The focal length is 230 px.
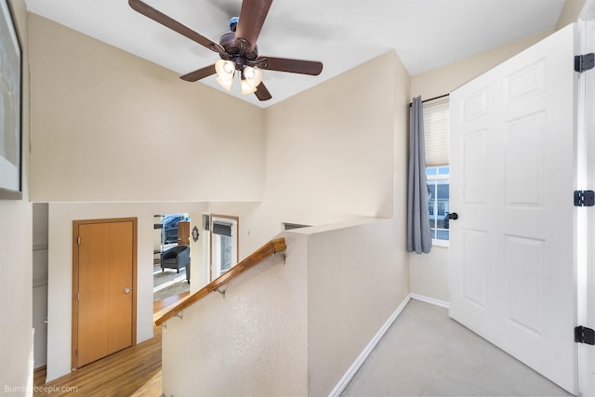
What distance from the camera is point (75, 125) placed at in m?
2.11

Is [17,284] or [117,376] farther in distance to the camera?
[117,376]

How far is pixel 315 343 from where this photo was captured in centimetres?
115

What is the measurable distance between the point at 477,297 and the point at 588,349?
24.3 inches

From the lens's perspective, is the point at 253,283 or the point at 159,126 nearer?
the point at 253,283

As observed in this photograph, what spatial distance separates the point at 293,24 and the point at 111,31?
1711mm

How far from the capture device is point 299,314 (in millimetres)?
1126

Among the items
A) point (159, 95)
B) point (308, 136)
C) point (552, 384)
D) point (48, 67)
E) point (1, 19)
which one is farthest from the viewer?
point (308, 136)

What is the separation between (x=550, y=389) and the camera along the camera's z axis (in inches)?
52.2

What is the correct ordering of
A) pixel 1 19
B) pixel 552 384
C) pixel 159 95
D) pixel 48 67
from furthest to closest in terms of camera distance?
1. pixel 159 95
2. pixel 48 67
3. pixel 552 384
4. pixel 1 19

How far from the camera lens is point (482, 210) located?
1805mm

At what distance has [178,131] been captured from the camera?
2.82 meters

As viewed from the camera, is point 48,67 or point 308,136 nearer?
point 48,67

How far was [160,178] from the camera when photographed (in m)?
2.68

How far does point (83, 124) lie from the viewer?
2.15 metres

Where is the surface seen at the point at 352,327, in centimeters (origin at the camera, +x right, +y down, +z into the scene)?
(36, 85, 148)

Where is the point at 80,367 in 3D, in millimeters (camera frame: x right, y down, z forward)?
(-3237, 2523, 3367)

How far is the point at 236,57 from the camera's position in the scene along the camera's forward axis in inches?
67.2

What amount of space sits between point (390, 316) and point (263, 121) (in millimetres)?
3340

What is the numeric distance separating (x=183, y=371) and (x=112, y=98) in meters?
2.81

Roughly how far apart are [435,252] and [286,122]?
8.74 ft

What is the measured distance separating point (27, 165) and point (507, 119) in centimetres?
368

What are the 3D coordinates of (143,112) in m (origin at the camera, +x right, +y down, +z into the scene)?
(-1.72, -0.96, 2.52)
